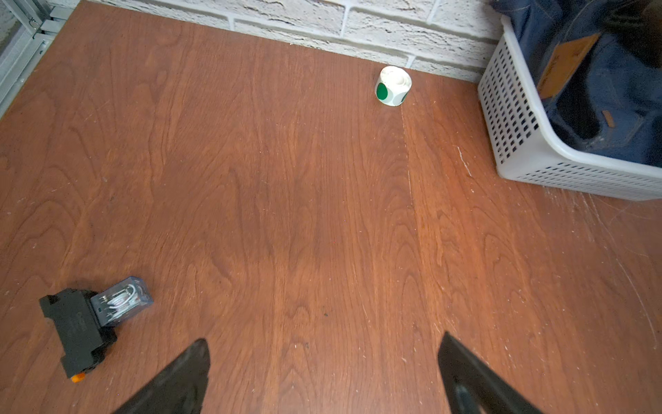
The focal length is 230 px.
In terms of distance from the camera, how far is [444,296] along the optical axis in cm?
29.4

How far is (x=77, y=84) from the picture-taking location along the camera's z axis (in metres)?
0.304

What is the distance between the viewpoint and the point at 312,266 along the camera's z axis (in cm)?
27.6

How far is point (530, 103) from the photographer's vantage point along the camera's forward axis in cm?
29.4

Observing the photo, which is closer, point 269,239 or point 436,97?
point 269,239

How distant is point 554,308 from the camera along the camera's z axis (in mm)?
319

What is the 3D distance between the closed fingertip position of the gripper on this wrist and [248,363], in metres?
0.177

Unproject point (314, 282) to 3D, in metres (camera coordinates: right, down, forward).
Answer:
(-0.012, 0.073, 0.270)

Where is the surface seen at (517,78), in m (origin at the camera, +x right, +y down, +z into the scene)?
(0.279, -0.184, 0.335)

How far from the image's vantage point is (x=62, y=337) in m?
0.194

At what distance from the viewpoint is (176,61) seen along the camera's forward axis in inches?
13.66

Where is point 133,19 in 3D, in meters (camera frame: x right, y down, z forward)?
(-0.298, -0.286, 0.361)

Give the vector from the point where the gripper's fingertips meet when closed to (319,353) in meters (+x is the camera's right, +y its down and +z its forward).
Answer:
(-0.005, 0.085, 0.150)

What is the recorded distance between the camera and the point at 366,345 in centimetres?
25.6

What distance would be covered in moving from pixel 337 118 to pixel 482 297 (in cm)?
31.3

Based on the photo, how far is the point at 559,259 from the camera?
1.148ft

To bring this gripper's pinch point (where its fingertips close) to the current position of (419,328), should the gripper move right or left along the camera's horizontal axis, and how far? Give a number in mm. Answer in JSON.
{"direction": "right", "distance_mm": 112}

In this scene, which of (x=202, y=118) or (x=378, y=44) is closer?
(x=202, y=118)

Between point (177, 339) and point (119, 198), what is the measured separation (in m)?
0.163

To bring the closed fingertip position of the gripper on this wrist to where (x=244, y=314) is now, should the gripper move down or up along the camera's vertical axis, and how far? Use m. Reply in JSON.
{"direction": "down", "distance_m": 0.047}

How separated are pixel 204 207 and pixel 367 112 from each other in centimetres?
28.1

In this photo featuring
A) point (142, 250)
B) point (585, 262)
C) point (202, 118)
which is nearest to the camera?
point (142, 250)

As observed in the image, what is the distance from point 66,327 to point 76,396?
5.6 centimetres

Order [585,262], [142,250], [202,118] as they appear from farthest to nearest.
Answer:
1. [585,262]
2. [202,118]
3. [142,250]

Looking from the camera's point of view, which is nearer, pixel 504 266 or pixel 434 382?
pixel 434 382

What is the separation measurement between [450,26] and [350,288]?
16.87 inches

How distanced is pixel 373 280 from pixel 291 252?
0.343ft
